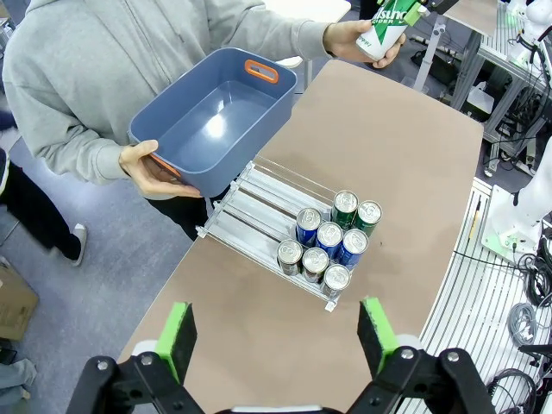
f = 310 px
Query: The dispenser at (251, 211) is how far from the camera?
Result: 784 mm
Query: Estimate how far from the lens pixel (313, 226) is.
Result: 616 mm
Query: What's the z-distance of pixel (118, 212) from the camera?
Result: 1824 mm
Query: Which of the two, pixel (502, 171) or pixel (400, 312), is further from the camera?
Result: Pixel (502, 171)
Query: Which is farther away in this picture, pixel (394, 229) or pixel (131, 207)?
Result: Pixel (131, 207)
Query: depth of pixel (494, 117)
Result: 1595 mm
Query: What distance separates the dispenser at (251, 211) from pixel (494, 117)?
Result: 1780 mm
